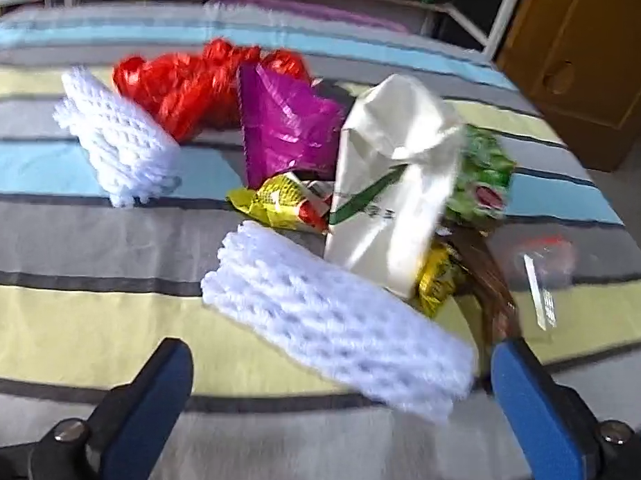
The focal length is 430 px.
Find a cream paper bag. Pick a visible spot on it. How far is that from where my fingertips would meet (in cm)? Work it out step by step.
Where the fingertips would meet: at (339, 335), depth ≈ 13.1 cm
Cream paper bag: at (396, 179), depth ≈ 17.1 cm
Forward = object depth - fingertip depth = 17.1 - 13.1 = 4.0 cm
Right of the fingertips ≈ 2.3 cm
Down from the fingertips ≈ -5.3 cm
Straight-line distance = √(forward² + right² + down²) = √(4.0² + 2.3² + (-5.3)²) = 7.0 cm
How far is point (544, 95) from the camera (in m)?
1.192
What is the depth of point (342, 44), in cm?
39.5
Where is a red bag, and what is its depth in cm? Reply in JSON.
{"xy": [188, 82], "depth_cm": 22.6}
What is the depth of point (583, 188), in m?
0.314
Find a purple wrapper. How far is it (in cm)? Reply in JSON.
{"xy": [285, 124], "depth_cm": 19.3}
